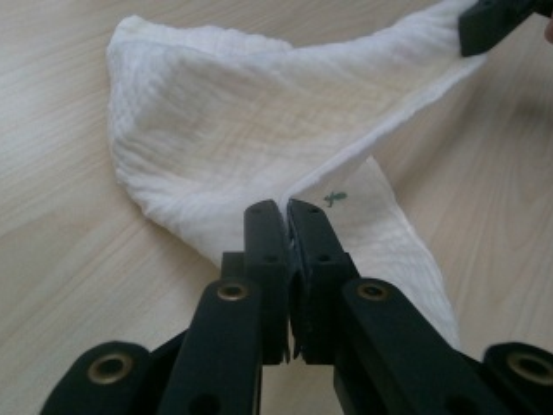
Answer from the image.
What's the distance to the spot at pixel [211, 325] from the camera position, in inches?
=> 2.4
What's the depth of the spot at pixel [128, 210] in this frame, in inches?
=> 7.0
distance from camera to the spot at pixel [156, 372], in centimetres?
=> 5.9
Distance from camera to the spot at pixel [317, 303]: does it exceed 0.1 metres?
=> no
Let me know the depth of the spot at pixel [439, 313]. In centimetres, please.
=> 17.3
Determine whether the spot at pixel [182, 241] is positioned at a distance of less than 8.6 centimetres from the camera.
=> no
